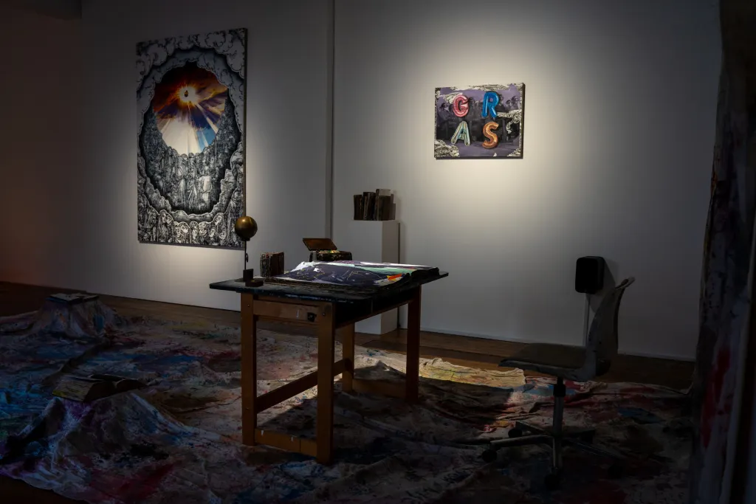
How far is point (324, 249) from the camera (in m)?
3.57
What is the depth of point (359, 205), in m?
5.60
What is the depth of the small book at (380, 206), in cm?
549.6
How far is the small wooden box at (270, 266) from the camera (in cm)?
314.8
